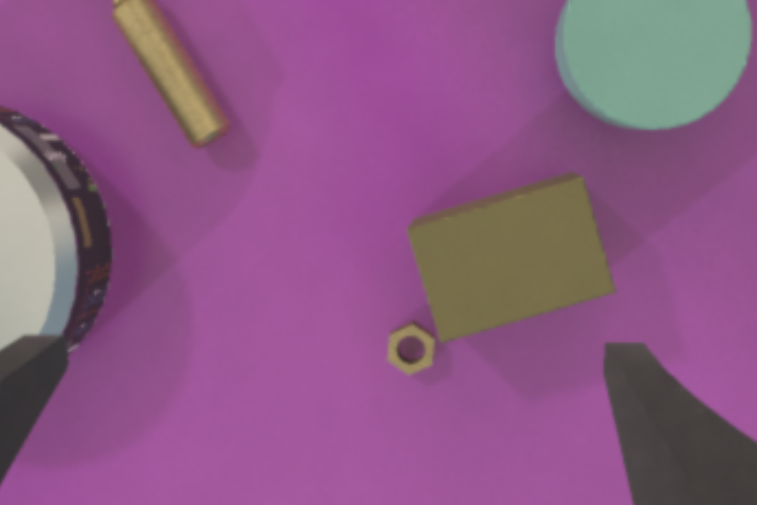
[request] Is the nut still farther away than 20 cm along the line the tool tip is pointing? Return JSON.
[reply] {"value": false}
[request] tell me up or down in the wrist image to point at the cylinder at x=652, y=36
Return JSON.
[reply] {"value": "up"}
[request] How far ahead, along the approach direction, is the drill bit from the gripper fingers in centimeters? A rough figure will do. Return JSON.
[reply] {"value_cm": 15}
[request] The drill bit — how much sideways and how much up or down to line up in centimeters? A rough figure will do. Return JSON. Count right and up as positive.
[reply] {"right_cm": -7, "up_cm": 3}
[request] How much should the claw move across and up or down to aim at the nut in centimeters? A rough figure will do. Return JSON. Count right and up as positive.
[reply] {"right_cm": 0, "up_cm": -6}
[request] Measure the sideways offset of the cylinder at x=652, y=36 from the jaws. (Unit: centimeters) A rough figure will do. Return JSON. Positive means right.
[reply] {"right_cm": 7}
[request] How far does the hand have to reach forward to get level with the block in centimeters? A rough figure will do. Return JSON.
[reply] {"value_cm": 11}
